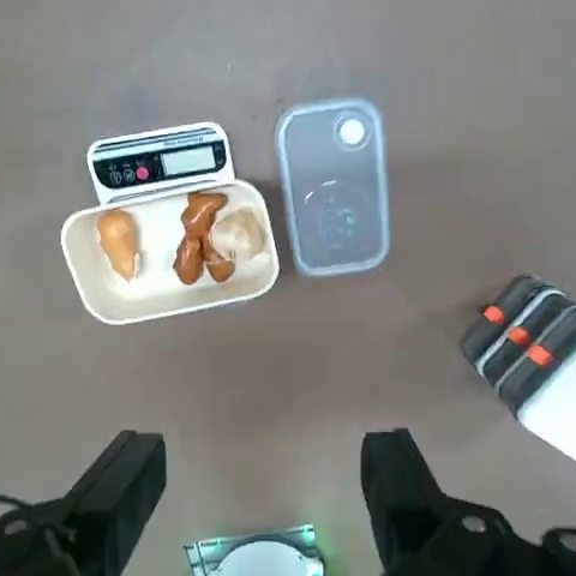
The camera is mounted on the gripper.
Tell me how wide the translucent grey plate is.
That'd be about 11.7 centimetres.
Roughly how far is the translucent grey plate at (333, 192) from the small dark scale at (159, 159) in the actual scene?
approx 19.2 centimetres
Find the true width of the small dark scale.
Around 6.2 centimetres across.
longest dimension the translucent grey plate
Approximately 19.2 centimetres.
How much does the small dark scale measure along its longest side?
It measures roughly 14.9 centimetres.
